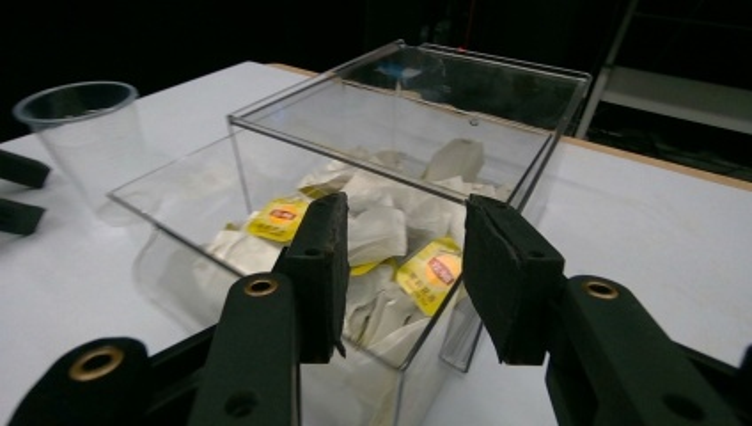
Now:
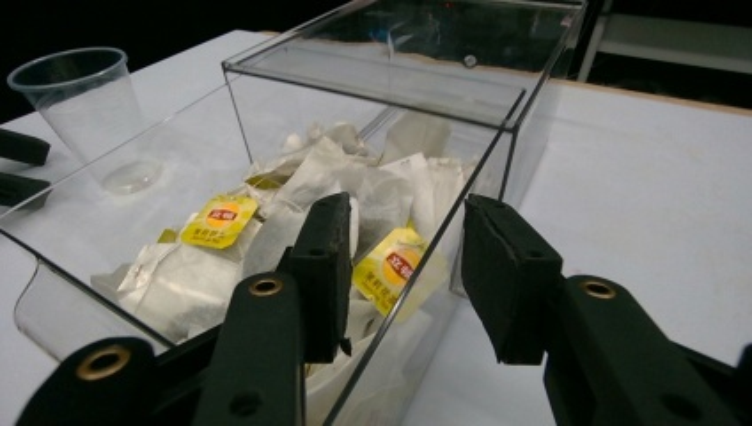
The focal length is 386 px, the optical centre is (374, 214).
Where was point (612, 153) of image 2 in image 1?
[611, 219]
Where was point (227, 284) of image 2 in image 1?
hidden
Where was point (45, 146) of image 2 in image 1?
[45, 169]
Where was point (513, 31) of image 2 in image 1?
[518, 95]
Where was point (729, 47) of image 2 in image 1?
[727, 107]
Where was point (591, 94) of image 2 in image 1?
[592, 155]
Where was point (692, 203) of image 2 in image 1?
[690, 279]
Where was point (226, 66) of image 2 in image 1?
[231, 119]
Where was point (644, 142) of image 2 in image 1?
[643, 210]
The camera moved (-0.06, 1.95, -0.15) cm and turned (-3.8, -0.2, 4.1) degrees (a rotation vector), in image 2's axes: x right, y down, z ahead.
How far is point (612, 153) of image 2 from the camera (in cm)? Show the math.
Match in image 1: (611, 219)
Lens distortion: small
Corrected for the turn = (611, 219) rotated by (3.8, 0.2, -4.1) degrees = (612, 176)
Parallax in y = 176 - 153 = 23 px
Pixels from centre = 176 - 214 = -38 px
Depth = (focal length * move down - pixels from centre * move ahead) / parallax = (386 * 1.95 - (-38) * (-0.15)) / 23 = (752.7 - 5.7) / 23 = 747 / 23 = 32.5 cm
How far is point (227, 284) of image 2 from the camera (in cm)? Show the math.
Match in image 1: hidden, so can't triangulate
Estimated depth: about 16.3 cm
